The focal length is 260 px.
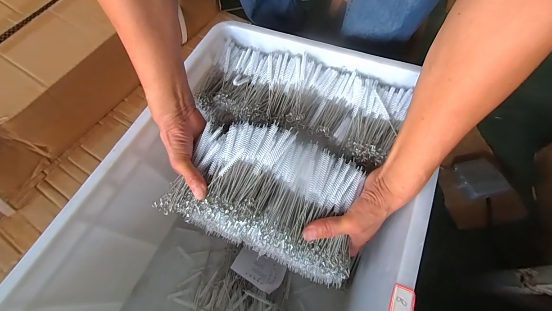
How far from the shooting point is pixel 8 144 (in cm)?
38.0

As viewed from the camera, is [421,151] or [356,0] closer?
[421,151]

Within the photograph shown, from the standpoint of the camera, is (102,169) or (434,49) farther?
(102,169)

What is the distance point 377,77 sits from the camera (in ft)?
1.413

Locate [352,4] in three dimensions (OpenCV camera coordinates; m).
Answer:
(0.145, -0.286, 0.486)

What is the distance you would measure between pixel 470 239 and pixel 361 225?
1.233 feet

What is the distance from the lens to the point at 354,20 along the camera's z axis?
49.2 cm

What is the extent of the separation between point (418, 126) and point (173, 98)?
0.304 m

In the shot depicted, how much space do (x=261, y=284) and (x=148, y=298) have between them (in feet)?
0.755

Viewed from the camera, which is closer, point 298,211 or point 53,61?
point 298,211

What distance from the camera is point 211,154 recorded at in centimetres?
38.2

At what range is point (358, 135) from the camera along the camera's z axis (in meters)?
0.385

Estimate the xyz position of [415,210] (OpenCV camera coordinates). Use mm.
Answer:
(161, 63, 297)

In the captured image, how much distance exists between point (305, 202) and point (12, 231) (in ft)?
1.605

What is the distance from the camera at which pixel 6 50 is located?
14.99 inches

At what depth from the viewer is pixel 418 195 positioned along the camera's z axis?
30.4 cm

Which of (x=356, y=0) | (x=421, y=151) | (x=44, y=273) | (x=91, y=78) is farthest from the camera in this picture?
(x=356, y=0)

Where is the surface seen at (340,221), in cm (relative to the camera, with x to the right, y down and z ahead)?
(7.9, 8.1, 31.5)

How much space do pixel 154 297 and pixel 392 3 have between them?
0.695m

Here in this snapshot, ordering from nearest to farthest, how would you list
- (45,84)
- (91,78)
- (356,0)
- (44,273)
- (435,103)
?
(435,103), (44,273), (45,84), (91,78), (356,0)

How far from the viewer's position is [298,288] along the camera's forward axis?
1.555 feet

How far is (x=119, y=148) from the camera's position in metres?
0.370

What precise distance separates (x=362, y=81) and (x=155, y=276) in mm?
537
